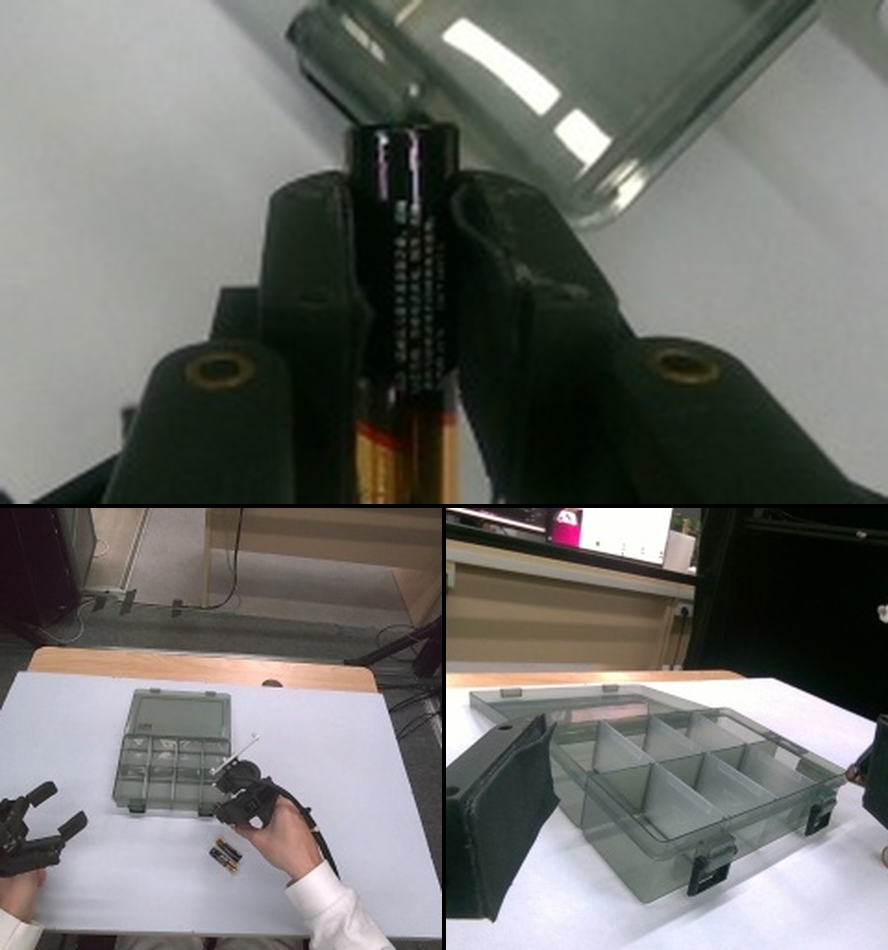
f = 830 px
Input: what is distance of the box near (601, 17) to the camera
Output: 0.152m
Input: If I'm looking through this camera, how far away is pixel (723, 331)?
Output: 0.151m
Input: I'd like the distance from the camera to pixel (882, 256).
Output: 0.152m
Input: depth from camera for pixel (748, 411)
Output: 0.072m
Input: I'd like to know the distance between pixel (882, 256) and the box near (601, 17).
Output: 0.064m
Input: Depth reading at pixel (833, 137)?
Output: 0.153m
Input: So how far away from us is pixel (149, 89) in this picture?
Output: 0.149m
Input: Where along the depth axis is pixel (202, 309), counting from the camera?
Output: 0.147m
